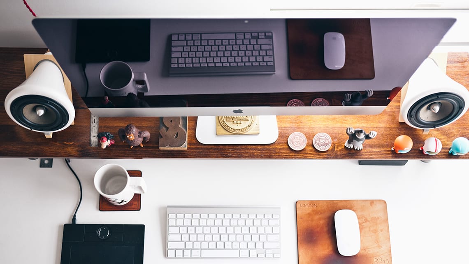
Prompt: distance camera the point at (100,40)
Use centimeters. Digits only.
Response: 84.3

Prompt: what is distance of the imac monitor to the camera
Use centimeters. Digits only.
Response: 86.4

Prompt: From the camera, how far is the speaker cone located at (39,113)? Use centimeters. Digits only.
Response: 91.5

Prompt: How far is it from the imac monitor located at (242,89) over to the monitor stand located at (260,138)? Use centimeters. Digits only.
Response: 19.2

Prompt: Find the distance between the point at (354,93) and the camera. Use centimeters. Digits only.
Response: 87.4

